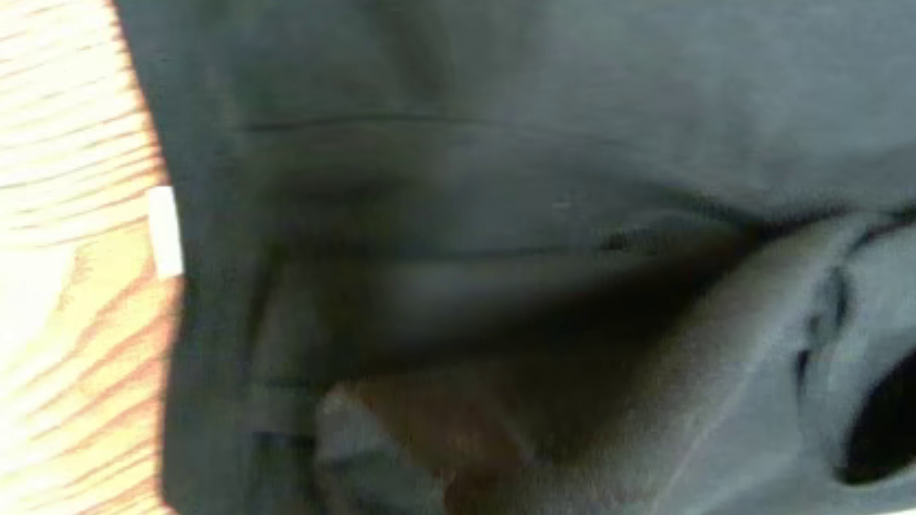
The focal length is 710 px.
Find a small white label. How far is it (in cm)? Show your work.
Pixel: (163, 229)
Opposite edges: (159, 187), (169, 276)
Apparent size = sqrt((169 - 159)^2 + (276 - 187)^2) = 90 px
Actual size ≈ 2.7 cm
Distance from the camera = focal length * actual size / apparent size = 710 * 2.7 / 90 = 21.3 cm
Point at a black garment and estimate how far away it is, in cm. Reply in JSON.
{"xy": [700, 235], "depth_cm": 21.3}
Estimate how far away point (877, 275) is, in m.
0.212
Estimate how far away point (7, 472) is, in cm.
23.0
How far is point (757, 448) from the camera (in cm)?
22.9
